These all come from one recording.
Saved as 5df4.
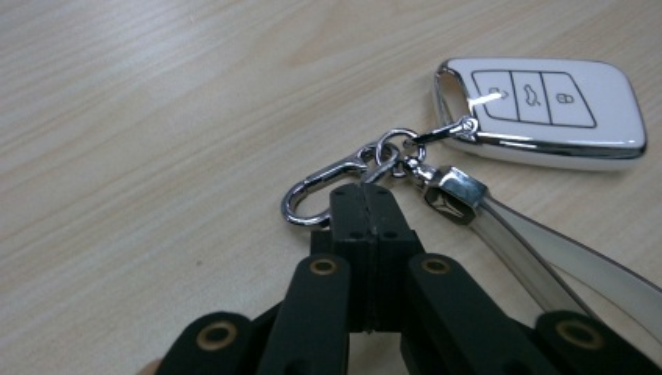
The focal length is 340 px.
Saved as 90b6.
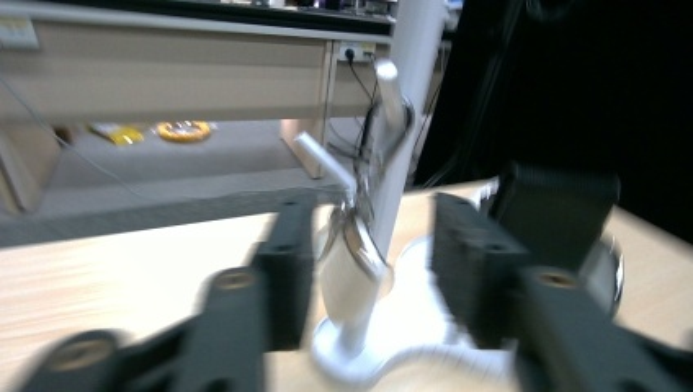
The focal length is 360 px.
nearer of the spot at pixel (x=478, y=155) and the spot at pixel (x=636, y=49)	the spot at pixel (x=636, y=49)
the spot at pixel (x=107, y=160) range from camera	2010 millimetres
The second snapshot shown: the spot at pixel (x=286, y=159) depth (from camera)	2380 millimetres
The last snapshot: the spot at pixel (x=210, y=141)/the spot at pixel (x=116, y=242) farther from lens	the spot at pixel (x=210, y=141)
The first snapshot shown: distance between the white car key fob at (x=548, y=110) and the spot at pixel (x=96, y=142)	166 millimetres
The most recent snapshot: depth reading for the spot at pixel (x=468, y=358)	281 millimetres
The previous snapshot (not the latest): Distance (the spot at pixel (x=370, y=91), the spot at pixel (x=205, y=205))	78 millimetres
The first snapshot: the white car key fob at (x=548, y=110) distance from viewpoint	110 millimetres
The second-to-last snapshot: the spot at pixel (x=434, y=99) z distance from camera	125 millimetres
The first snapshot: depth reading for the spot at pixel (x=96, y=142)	133 millimetres
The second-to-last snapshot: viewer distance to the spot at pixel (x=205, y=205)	120 millimetres
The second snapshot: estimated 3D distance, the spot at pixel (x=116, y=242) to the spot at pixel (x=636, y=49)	1608 millimetres
